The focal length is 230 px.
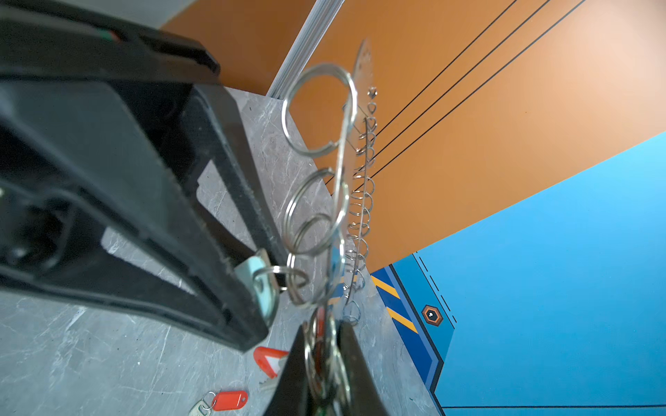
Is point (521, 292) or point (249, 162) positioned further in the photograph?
point (521, 292)

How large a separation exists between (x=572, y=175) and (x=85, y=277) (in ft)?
1.850

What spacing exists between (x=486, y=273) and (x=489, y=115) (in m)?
0.287

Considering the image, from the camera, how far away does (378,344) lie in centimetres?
54.8

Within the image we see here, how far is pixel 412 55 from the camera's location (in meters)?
0.513

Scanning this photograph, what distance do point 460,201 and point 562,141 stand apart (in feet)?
0.573

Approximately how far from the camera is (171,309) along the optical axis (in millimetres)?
77

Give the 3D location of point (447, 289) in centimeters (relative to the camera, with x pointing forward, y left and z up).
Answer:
(51.9, -27.3, -18.6)

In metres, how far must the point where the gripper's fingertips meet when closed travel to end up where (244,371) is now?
0.353

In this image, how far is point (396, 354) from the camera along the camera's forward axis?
0.567 m

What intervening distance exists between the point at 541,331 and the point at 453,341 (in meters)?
0.163

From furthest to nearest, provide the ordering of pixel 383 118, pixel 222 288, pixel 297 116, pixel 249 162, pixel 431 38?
pixel 297 116
pixel 383 118
pixel 431 38
pixel 249 162
pixel 222 288

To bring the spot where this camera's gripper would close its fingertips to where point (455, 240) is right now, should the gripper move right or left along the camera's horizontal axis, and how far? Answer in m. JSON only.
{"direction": "right", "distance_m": 0.279}

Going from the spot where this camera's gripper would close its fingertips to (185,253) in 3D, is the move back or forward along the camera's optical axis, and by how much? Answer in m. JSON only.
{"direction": "back", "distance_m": 0.032}

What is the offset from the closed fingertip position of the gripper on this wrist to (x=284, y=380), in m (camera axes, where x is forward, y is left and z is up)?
(-0.028, 0.010, 0.003)

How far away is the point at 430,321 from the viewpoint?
0.551 meters

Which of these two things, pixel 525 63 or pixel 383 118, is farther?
pixel 383 118

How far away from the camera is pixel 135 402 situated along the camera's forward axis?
279 millimetres

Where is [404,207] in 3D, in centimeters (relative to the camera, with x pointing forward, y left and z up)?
(56.3, -19.3, -1.6)

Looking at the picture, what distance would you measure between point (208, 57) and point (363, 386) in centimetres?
13.7

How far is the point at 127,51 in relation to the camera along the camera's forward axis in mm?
70

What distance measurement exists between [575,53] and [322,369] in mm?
544

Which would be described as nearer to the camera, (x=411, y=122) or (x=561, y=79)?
(x=561, y=79)

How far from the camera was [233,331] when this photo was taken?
0.257ft

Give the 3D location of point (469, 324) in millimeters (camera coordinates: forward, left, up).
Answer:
(498, -309, -247)

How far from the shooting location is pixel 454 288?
1.672 ft

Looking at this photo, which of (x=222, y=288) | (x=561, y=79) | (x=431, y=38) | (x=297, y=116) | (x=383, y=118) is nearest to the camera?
(x=222, y=288)
